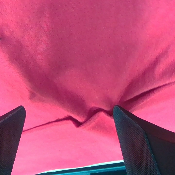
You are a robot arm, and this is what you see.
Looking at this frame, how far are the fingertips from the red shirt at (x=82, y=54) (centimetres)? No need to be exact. It measures 5 cm.
